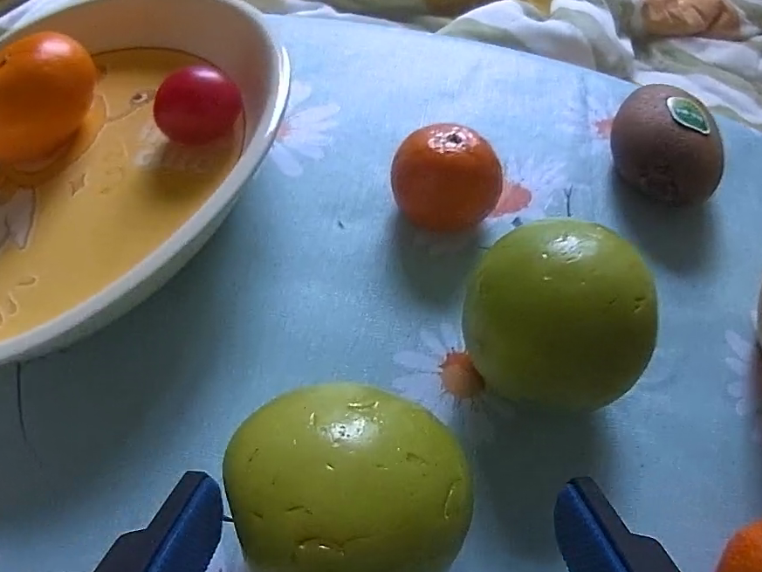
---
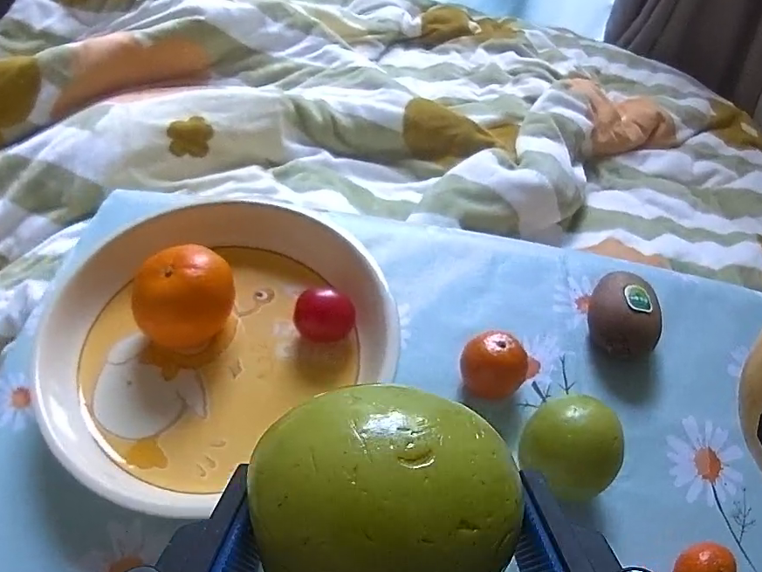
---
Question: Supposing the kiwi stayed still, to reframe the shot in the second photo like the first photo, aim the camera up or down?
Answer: Down.

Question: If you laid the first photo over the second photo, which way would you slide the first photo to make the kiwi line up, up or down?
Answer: Down.

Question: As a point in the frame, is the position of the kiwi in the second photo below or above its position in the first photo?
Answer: Below.

